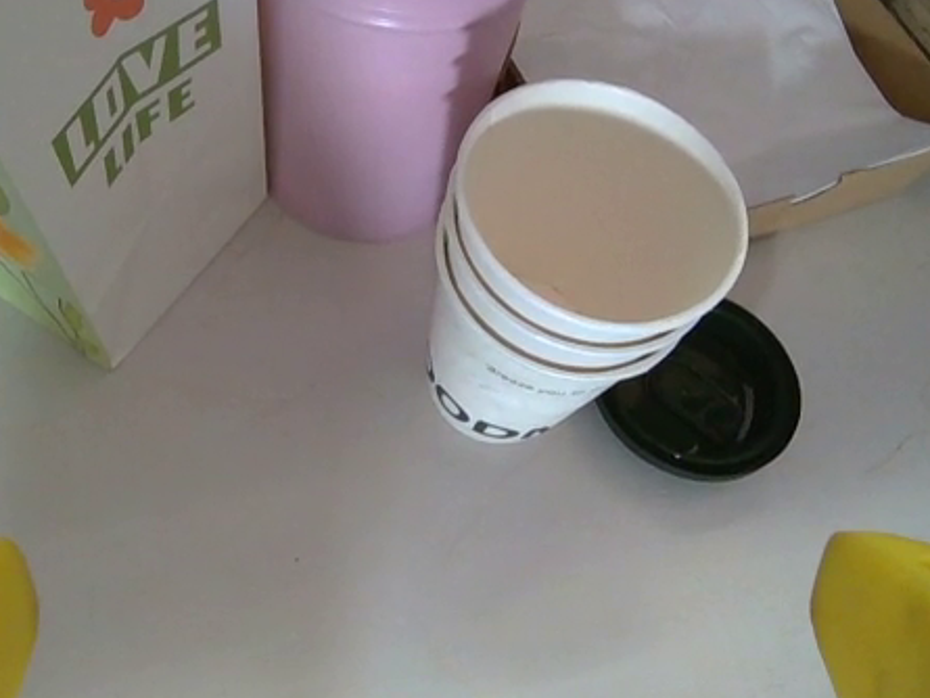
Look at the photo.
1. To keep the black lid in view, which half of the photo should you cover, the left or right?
left
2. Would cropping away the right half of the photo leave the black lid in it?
no
